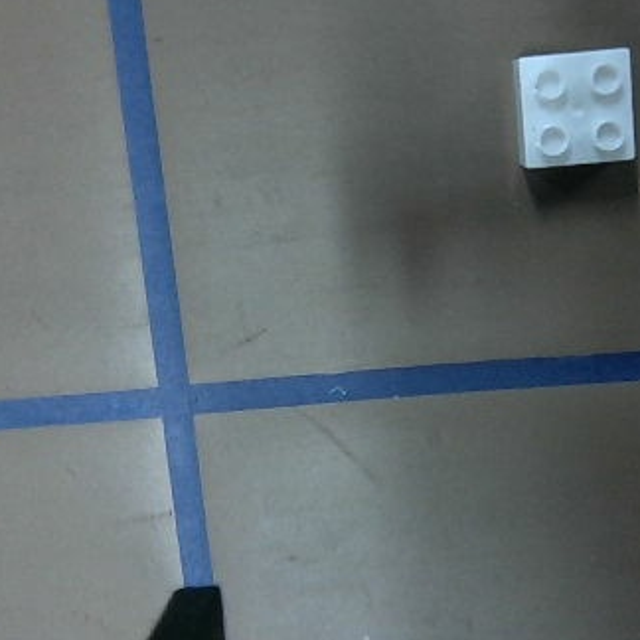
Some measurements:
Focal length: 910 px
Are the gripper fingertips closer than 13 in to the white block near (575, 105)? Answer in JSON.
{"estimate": true}
